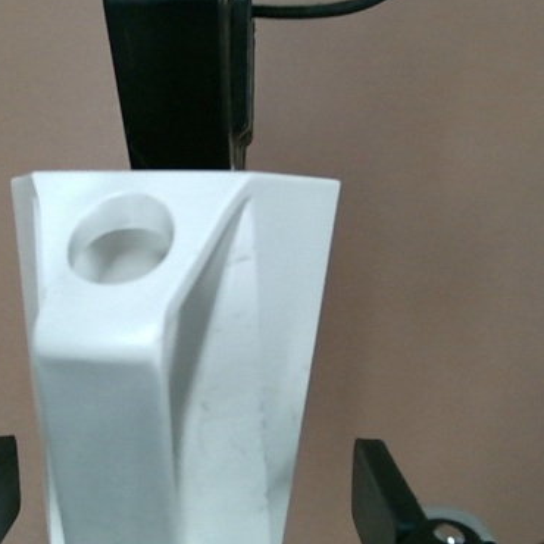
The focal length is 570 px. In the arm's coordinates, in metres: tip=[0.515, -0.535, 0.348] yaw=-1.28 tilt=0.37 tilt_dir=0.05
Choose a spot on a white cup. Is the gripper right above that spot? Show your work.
White cup: at (172, 385)
Going straight down, the gripper lands at: (185, 473)
Offset right in the picture ≈ -0.004 m
Offset up in the picture ≈ 0.021 m
Picture right, in the arm's axes = (cos(yaw), sin(yaw)) = (cos(-1.28), sin(-1.28)) = (0.287, -0.958)
Picture up, in the arm's axes = (-sin(yaw), cos(yaw)) = (0.958, 0.287)
Move = offset right × picture right + offset up × picture up = -0.004 × (0.287, -0.958) + 0.021 × (0.958, 0.287) = (0.019, 0.010) m
Target = tip + move = (0.515, -0.535) + (0.019, 0.010) = (0.534, -0.525) m
Length of the move = √(0.019² + 0.010²) = 0.021 m
Lined up (within 0.02 m)? 0.021 ≥ 0.02, so no
